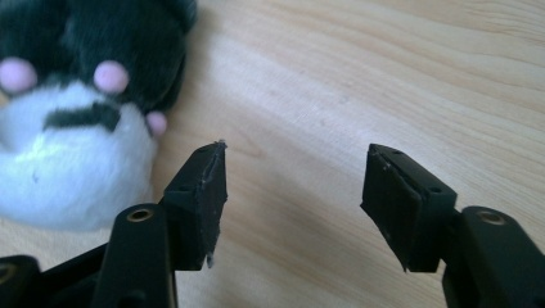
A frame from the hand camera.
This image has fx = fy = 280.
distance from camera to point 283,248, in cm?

12.8

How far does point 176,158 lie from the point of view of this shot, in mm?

134

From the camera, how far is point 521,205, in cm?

14.1

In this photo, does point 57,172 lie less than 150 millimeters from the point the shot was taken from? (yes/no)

Yes

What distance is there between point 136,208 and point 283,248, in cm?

7.7

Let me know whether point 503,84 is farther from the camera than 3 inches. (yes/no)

Yes

